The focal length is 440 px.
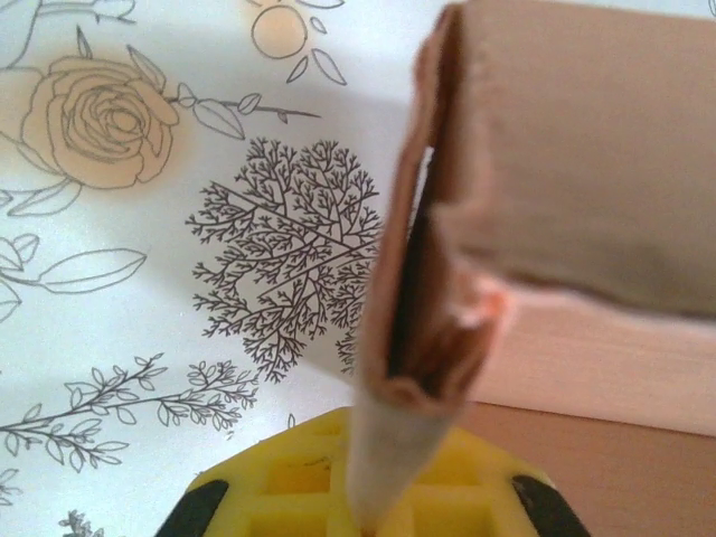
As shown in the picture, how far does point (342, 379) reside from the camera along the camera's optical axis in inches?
4.62

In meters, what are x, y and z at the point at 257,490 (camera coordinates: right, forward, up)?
(-0.015, 0.062, -0.031)

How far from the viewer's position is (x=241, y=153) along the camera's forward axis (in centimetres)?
10.0

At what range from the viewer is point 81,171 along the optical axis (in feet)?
0.292

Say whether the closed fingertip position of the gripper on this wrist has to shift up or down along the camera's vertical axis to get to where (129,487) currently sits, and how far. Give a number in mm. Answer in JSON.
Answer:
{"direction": "down", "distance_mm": 17}

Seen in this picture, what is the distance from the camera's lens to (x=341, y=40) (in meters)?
0.104

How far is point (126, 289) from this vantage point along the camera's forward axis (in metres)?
0.095

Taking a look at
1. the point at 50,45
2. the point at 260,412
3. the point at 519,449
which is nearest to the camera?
the point at 50,45

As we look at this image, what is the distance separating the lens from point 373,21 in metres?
0.106

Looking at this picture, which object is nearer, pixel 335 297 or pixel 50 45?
pixel 50 45

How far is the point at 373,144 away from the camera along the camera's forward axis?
11.1 centimetres

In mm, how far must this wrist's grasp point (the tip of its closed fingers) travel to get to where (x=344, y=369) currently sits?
25

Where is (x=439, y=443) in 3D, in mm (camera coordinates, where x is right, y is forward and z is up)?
(13, 74, -30)

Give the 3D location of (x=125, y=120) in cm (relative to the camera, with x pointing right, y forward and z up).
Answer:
(-4.9, 9.0, 3.1)

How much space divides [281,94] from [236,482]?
0.266 ft

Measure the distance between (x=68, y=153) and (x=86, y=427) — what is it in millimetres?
60

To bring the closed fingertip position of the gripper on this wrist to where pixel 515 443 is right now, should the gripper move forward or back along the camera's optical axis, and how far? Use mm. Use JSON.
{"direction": "forward", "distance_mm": 41}

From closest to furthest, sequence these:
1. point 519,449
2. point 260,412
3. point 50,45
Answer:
point 50,45
point 260,412
point 519,449

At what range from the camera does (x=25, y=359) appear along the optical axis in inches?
3.56

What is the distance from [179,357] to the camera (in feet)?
0.333

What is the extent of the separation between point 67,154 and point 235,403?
0.066 metres

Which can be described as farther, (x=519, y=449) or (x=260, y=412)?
(x=519, y=449)

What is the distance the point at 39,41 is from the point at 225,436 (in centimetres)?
9.4

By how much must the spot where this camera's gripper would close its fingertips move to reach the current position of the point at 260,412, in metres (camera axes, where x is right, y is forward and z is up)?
(-0.028, 0.017, -0.002)

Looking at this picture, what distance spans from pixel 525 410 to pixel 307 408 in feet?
0.230
